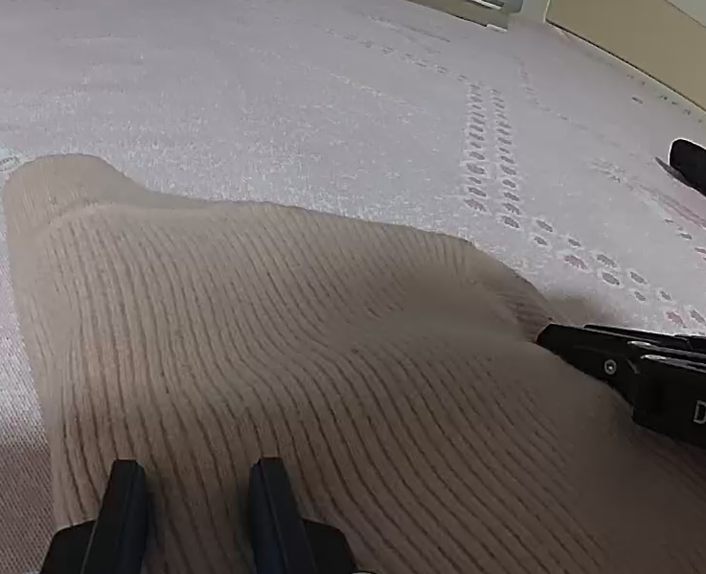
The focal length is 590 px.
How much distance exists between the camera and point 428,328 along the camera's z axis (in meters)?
0.19

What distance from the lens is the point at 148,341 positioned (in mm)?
152

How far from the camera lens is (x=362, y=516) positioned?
4.80 inches

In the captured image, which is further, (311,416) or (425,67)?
(425,67)

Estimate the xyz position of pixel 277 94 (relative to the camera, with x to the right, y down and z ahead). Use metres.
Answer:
(-0.056, -0.157, 0.463)

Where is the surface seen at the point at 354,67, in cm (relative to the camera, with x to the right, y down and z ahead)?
(1.1, -22.7, 59.2)

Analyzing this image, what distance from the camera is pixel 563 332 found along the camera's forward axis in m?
0.21

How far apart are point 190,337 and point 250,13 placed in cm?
69.0

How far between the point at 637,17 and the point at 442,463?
1.69m

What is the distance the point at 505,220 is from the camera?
37.5 cm

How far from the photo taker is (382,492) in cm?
12.9

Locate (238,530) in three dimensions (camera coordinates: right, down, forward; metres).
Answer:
(-0.022, 0.050, 0.112)

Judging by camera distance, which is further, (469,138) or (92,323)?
(469,138)

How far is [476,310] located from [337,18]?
2.412ft

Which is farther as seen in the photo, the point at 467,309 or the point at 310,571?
the point at 467,309

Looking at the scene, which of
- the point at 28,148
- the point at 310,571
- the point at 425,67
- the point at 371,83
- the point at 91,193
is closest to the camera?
the point at 310,571

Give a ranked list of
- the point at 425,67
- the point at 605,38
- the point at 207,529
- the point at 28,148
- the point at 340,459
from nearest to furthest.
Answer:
the point at 207,529
the point at 340,459
the point at 28,148
the point at 425,67
the point at 605,38

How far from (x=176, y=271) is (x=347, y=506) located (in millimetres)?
93

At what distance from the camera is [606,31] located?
1.50 m

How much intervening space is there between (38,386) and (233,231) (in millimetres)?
87

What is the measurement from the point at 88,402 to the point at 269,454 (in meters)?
0.05

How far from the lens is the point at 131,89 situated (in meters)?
0.41

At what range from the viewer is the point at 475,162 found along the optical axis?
1.474 feet
